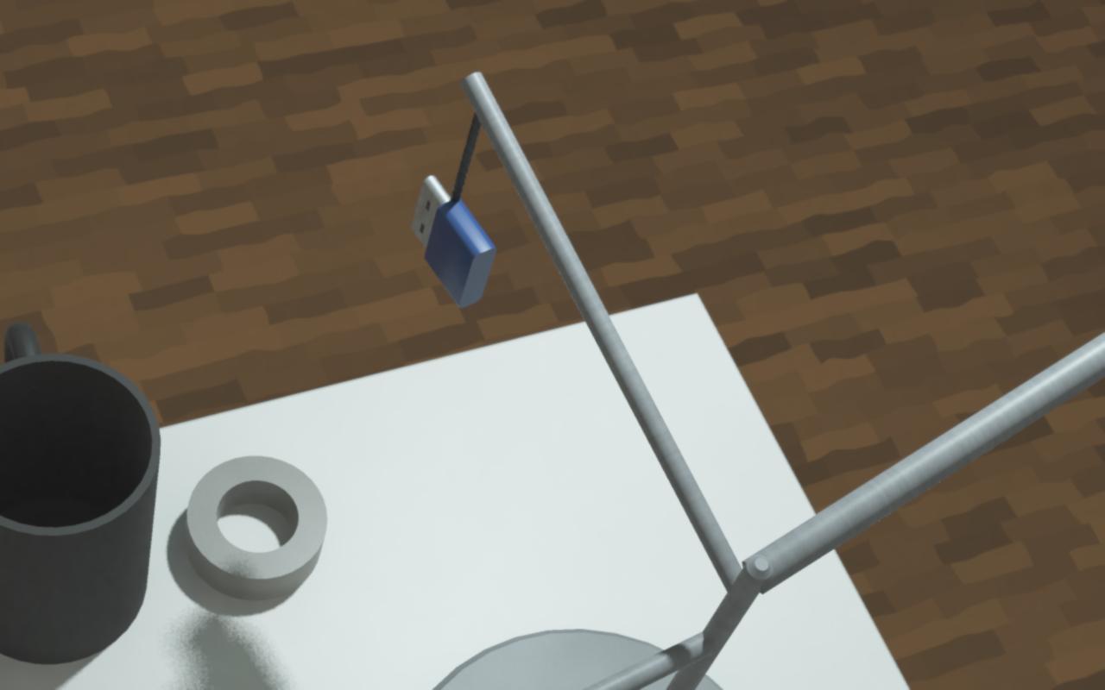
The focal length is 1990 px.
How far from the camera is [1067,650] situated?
1868 millimetres

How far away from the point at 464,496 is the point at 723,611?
9.68 inches

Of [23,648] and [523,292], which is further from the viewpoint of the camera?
[523,292]

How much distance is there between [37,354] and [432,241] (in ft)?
0.519

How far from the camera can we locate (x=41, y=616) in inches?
28.09

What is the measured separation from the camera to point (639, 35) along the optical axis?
218.8 centimetres

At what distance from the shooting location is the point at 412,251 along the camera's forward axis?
196.2 centimetres

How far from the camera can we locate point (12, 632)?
0.728 m

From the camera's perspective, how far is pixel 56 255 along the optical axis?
6.139ft

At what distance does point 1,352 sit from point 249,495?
1075 mm

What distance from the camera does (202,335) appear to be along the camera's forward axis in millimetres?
1857

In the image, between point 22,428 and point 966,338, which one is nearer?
point 22,428

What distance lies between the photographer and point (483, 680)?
0.766 m

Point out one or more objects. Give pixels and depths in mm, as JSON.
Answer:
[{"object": "plug", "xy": [452, 243], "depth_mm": 654}]

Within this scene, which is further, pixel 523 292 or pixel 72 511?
pixel 523 292

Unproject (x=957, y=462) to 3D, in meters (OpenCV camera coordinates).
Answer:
(0.120, 0.035, 0.592)

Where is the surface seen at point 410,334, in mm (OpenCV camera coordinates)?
(-136, -10, 1907)

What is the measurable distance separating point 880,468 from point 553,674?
1205mm
